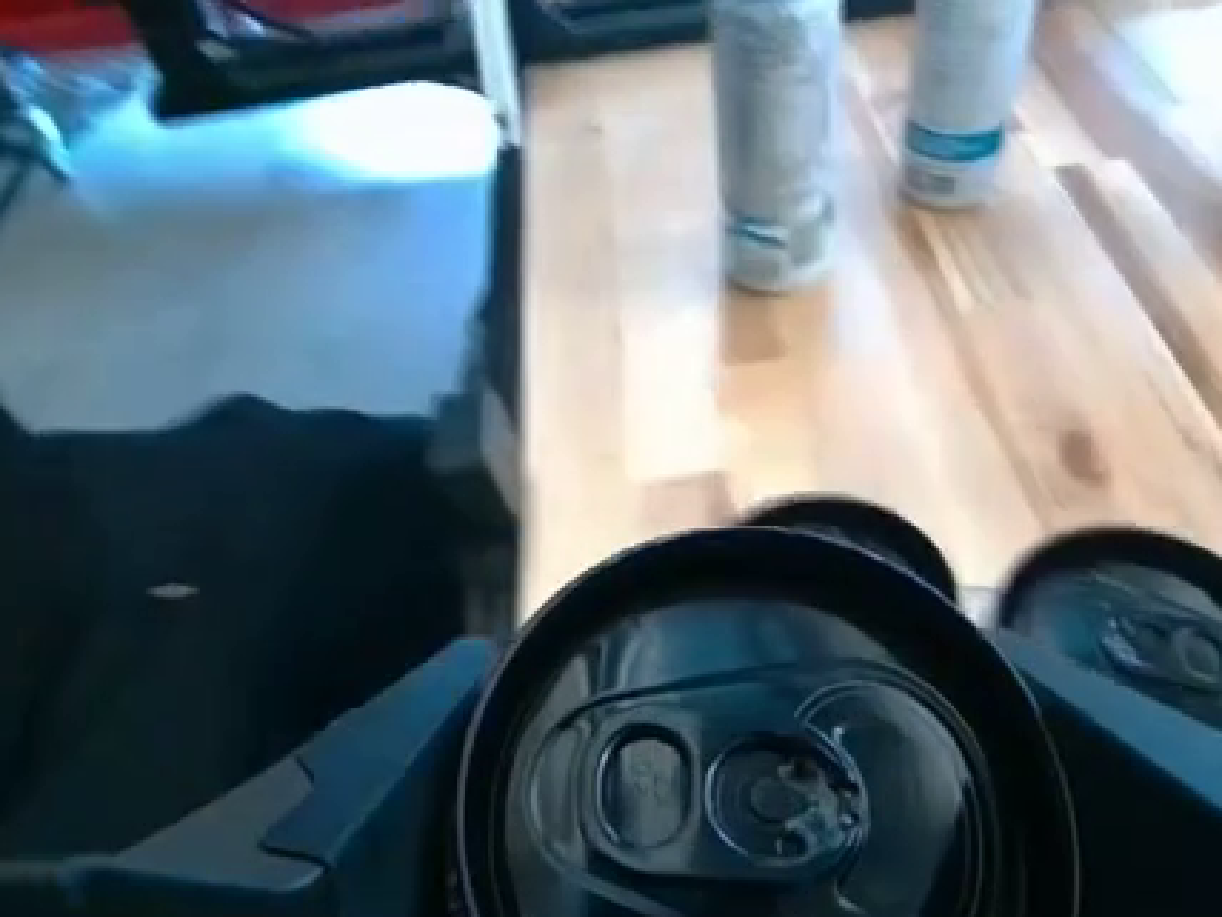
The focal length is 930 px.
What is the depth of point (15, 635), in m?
0.456
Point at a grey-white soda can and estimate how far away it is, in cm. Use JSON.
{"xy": [763, 44], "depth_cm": 39.4}
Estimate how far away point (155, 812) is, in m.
0.433
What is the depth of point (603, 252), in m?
0.538
